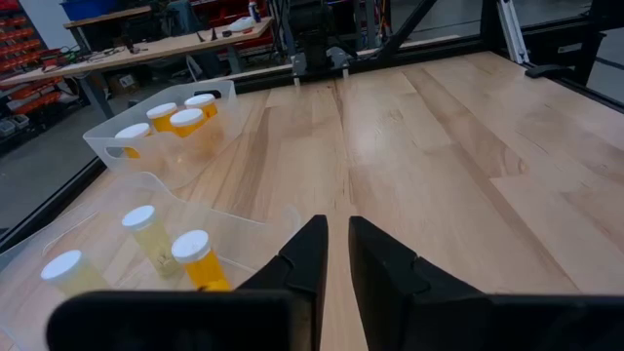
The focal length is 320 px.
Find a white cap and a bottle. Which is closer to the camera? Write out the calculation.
White cap: pixel (191, 245), depth ~ 22.0 cm
Bottle: pixel (141, 220), depth ~ 25.7 cm
Comparison: 22.0 < 25.7
Closer to the camera: white cap
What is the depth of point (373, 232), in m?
0.090
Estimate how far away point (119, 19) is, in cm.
341.3
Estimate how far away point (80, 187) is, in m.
0.465
